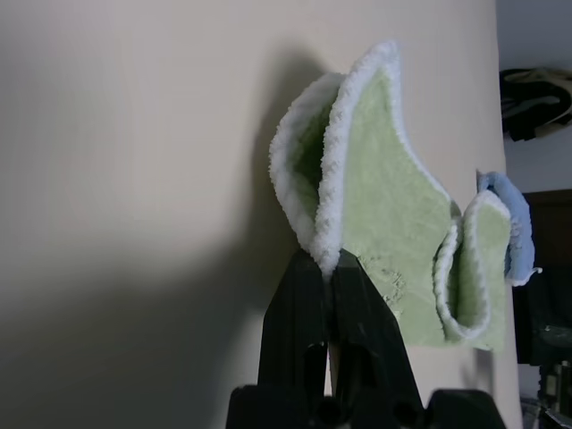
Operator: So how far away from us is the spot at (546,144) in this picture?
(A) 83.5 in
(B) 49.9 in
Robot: A
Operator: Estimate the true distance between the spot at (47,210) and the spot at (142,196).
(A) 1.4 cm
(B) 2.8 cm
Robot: B
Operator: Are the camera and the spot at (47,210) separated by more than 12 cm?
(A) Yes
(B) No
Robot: B
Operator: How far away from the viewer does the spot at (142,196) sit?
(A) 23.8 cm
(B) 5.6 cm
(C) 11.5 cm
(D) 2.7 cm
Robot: C
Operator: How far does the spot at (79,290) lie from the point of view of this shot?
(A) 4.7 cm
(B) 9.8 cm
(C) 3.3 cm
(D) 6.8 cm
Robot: B
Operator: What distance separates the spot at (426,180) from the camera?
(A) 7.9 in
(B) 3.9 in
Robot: A
